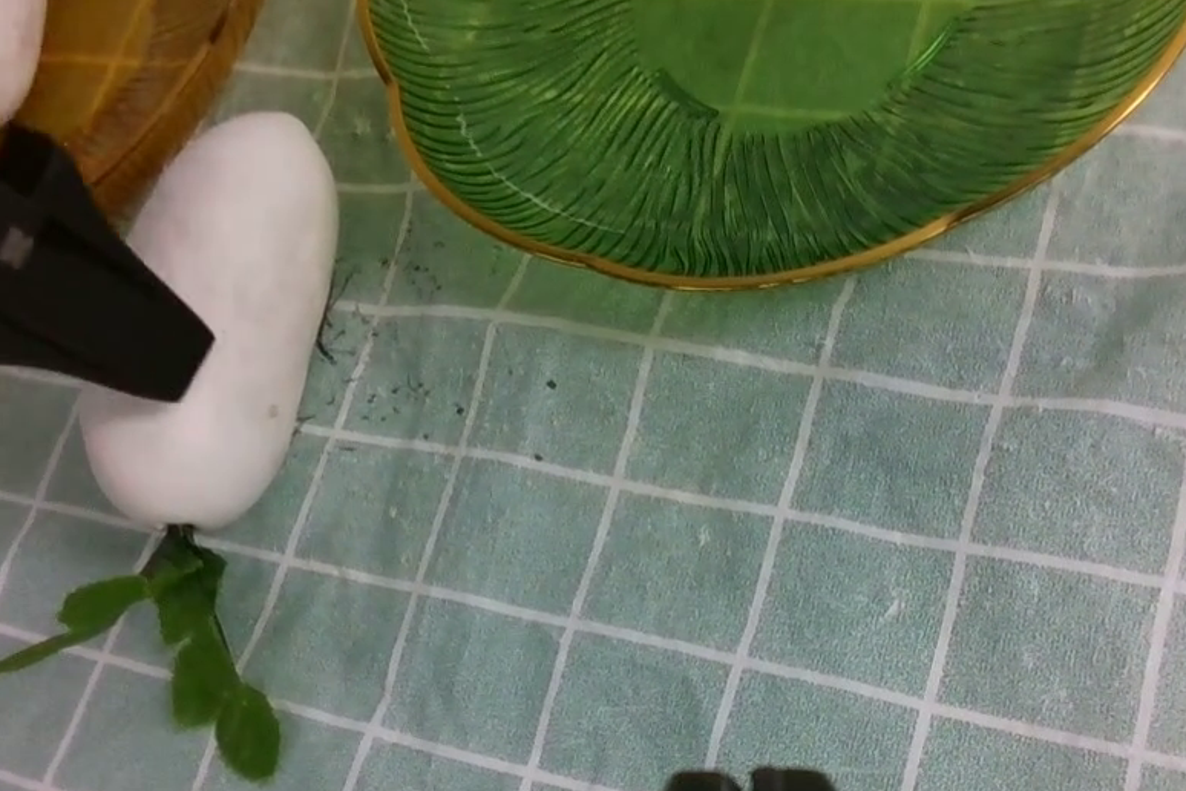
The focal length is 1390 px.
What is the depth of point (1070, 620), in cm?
32.7
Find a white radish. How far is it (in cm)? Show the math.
Location: (232, 233)
Endpoints: (154, 524), (276, 113)
Size in the image = sqrt((276 - 154)^2 + (524 - 113)^2) = 429 px
Physical size: about 12.7 cm
Distance = focal length * physical size / size in the image = 1390 * 12.7 / 429 = 41.1 cm
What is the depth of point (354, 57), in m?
0.458
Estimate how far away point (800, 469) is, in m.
0.362
